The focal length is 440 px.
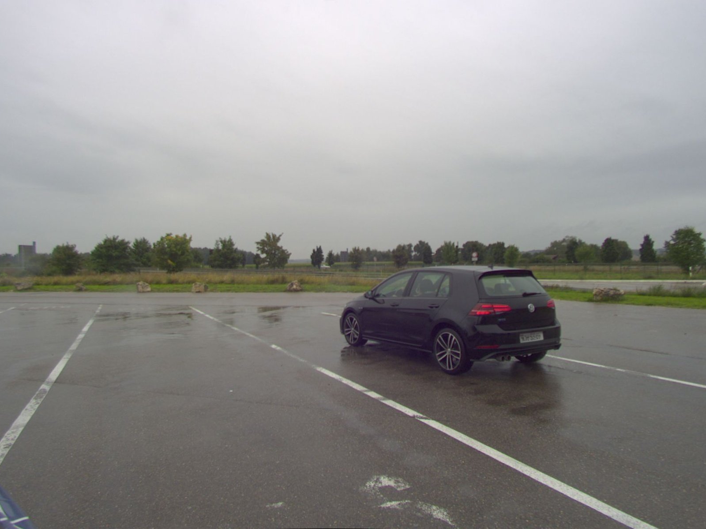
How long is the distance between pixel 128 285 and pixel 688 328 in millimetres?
32531

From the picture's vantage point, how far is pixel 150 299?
23.6 m

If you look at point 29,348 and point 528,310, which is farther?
point 29,348

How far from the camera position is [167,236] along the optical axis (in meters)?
61.4

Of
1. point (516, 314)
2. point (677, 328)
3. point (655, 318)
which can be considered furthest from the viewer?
point (655, 318)

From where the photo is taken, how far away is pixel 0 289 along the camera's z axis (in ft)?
111

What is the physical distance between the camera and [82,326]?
12.2 m

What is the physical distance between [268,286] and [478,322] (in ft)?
77.0

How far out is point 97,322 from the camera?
13.0 metres

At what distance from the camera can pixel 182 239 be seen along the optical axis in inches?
2421

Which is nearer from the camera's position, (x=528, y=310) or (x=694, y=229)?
(x=528, y=310)

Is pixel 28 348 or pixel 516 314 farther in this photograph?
pixel 28 348

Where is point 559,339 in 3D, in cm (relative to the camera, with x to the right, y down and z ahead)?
(255, 90, 559)

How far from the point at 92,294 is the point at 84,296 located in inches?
45.6

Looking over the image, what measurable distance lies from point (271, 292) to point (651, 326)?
1937 centimetres

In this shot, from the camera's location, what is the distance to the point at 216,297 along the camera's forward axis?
2401 cm

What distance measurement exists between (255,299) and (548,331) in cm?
1755

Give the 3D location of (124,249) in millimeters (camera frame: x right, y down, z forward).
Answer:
(-39223, -2562, 73702)

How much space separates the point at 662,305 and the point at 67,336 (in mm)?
16411

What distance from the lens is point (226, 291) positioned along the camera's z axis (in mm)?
27036

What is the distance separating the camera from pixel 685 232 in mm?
43147

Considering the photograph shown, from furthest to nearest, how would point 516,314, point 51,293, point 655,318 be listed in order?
point 51,293 → point 655,318 → point 516,314

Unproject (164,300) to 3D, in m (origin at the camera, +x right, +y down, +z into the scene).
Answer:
(-10.32, 1.90, 23.62)
